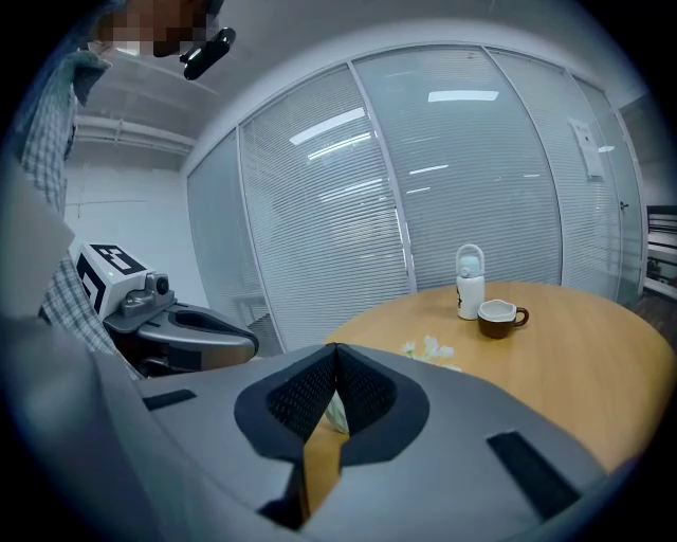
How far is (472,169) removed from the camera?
62.4 cm

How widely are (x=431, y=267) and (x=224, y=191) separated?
1767 millimetres

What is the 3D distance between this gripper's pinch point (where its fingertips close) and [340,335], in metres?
0.440

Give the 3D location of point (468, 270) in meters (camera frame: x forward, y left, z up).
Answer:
(0.370, -0.353, -0.007)

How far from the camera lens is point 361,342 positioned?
443 millimetres

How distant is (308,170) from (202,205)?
137.6 centimetres

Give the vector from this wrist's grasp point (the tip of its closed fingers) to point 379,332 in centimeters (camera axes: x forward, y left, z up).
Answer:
(36.4, -13.1, -15.0)

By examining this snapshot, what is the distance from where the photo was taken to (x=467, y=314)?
15.22 inches

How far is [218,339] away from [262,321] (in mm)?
1439

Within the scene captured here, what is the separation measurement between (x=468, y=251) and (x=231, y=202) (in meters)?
1.657

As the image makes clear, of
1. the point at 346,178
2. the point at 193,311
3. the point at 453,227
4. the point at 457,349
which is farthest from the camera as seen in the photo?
the point at 346,178

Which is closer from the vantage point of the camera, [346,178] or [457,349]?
[457,349]

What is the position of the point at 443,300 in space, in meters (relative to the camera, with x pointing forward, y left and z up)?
(0.563, -0.414, -0.128)

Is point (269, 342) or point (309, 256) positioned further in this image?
point (269, 342)

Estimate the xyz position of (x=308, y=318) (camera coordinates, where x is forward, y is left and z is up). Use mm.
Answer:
(1127, 229, -368)

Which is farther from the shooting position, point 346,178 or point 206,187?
point 206,187

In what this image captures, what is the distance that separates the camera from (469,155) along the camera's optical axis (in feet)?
2.002

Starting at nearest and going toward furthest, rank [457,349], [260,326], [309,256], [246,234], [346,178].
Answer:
1. [457,349]
2. [346,178]
3. [309,256]
4. [246,234]
5. [260,326]

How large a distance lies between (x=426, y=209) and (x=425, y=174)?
191 mm

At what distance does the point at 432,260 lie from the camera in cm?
79.5

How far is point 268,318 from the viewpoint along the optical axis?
4.276 feet

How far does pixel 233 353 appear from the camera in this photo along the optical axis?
4.29 inches

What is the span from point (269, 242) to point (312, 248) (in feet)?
1.216

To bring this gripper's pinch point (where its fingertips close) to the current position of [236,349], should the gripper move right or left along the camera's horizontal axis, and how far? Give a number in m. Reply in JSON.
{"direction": "left", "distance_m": 0.079}

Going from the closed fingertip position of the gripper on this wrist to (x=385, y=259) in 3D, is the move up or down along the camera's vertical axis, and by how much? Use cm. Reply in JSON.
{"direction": "up", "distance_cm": 9.8}

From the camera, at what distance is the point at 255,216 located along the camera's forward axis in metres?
1.125

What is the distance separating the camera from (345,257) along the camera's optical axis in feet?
3.132
